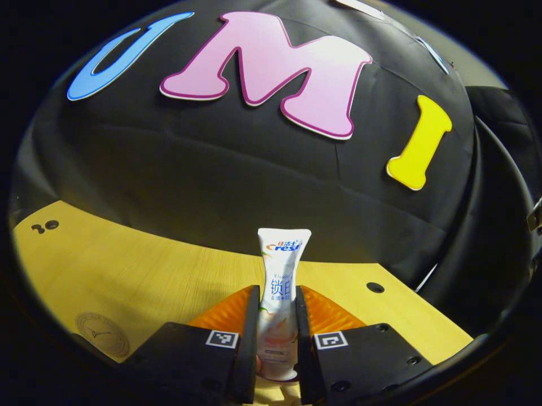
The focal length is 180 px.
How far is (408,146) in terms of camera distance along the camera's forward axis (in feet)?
1.083

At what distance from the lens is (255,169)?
33.2cm

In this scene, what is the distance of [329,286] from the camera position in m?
0.366

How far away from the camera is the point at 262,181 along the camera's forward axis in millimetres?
344

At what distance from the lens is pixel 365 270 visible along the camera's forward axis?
1.543 ft

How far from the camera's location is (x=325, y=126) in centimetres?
30.4

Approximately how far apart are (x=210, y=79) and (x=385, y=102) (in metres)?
0.365

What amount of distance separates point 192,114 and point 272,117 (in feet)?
0.477

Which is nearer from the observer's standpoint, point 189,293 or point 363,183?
point 189,293

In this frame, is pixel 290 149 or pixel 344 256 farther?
pixel 344 256

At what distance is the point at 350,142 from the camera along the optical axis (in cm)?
32.3

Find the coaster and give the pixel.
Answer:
(102, 334)

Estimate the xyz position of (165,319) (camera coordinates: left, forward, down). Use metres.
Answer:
(0.157, 0.174, 0.188)

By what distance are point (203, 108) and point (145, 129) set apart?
12.6 cm

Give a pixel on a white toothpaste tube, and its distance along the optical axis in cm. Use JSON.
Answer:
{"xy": [283, 265], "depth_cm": 13.0}

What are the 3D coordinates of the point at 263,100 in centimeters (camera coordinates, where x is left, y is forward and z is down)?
(1.6, 27.2, -20.7)

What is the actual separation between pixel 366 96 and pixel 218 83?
11.55 inches

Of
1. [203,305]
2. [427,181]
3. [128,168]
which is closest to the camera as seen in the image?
[203,305]

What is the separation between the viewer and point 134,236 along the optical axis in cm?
34.2
